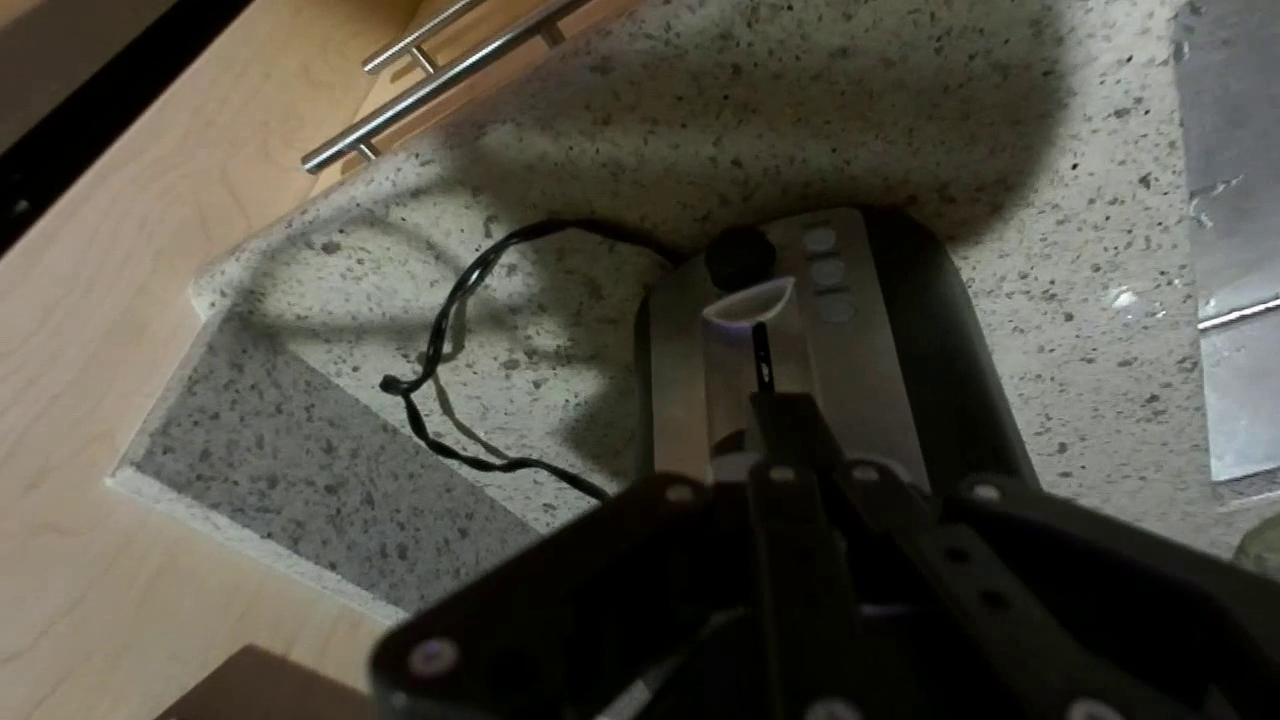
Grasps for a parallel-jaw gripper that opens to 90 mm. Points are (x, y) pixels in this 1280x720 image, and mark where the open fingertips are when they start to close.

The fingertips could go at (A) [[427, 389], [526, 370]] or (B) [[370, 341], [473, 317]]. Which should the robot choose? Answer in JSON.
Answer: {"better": "B", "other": "misses"}

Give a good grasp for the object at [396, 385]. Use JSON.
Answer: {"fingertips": [[477, 215], [511, 266]]}

